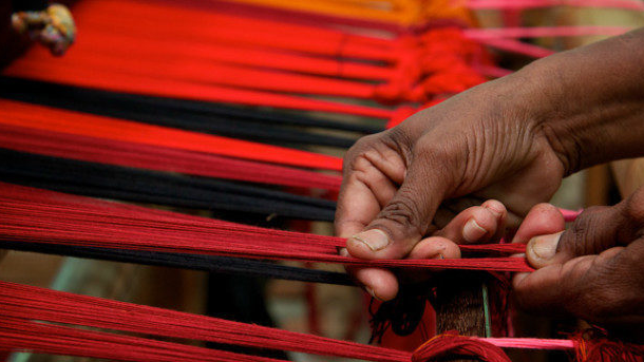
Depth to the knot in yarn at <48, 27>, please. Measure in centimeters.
96.0 cm

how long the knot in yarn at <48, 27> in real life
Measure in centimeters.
5.8 cm

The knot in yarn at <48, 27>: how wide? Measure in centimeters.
3.5 cm

